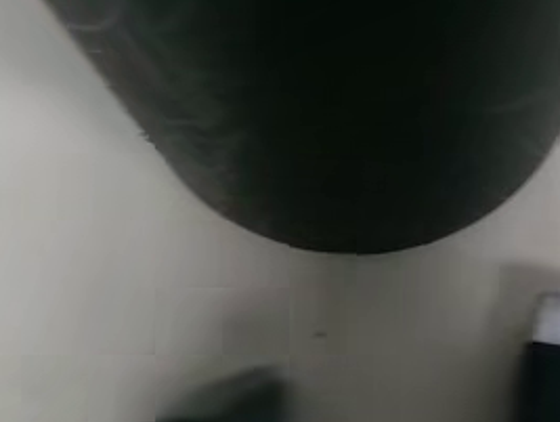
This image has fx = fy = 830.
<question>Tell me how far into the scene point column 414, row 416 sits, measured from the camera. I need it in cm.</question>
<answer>Approx. 10.1 centimeters.</answer>
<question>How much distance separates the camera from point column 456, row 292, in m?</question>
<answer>Approx. 0.108 meters.</answer>
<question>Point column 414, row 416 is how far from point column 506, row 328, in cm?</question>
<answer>Approx. 1.7 centimeters.</answer>
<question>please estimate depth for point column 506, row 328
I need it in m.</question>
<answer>Approx. 0.105 meters.</answer>
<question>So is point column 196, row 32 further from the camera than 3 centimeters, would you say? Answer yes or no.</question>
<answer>Yes.</answer>
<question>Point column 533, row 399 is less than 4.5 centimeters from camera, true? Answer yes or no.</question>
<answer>No.</answer>
